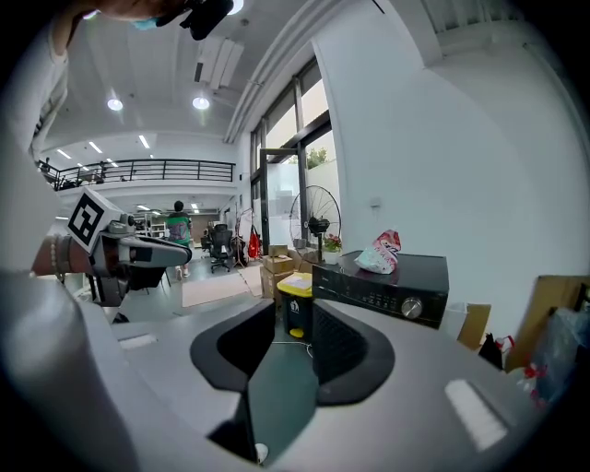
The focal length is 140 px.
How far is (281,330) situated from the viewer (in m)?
1.19

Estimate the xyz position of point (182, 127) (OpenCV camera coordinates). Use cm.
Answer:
(-364.8, -342.2, 323.6)

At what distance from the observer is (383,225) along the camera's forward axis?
3.405ft

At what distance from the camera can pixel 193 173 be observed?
3.90 m

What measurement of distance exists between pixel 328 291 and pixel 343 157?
129.3cm

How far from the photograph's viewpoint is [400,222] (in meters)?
0.92

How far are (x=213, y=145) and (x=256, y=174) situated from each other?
241.9 centimetres

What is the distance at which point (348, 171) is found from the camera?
1272 mm

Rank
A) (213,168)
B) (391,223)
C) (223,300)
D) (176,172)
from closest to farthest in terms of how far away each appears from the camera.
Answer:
(391,223), (223,300), (176,172), (213,168)

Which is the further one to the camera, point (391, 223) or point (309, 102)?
point (309, 102)

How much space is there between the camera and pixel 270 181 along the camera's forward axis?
2.26 metres

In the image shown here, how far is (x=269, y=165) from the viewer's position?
2261 mm

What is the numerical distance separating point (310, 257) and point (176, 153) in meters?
5.32

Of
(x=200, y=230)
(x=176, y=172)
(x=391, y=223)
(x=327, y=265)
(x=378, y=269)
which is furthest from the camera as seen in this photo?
(x=200, y=230)

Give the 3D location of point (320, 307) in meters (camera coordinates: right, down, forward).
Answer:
(0.021, 0.055, 0.091)

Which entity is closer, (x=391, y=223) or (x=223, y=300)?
(x=391, y=223)

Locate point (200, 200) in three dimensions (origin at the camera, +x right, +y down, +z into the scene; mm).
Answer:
(-3564, -1170, 4796)

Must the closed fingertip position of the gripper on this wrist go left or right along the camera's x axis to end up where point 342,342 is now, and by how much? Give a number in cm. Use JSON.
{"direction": "right", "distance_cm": 3.7}

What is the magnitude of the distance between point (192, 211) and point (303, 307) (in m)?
5.76

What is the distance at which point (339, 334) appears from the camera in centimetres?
7.1

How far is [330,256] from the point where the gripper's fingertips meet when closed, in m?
0.62

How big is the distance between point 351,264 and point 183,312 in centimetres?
197.4

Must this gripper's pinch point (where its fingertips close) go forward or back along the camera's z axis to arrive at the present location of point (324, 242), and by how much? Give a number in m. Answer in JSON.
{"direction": "forward", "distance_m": 0.615}

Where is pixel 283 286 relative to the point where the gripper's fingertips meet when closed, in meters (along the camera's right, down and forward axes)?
(-0.064, 0.419, 1.017)

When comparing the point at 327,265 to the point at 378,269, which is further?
the point at 327,265

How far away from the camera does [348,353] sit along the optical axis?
0.06 metres

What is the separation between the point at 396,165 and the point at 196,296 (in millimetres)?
2892
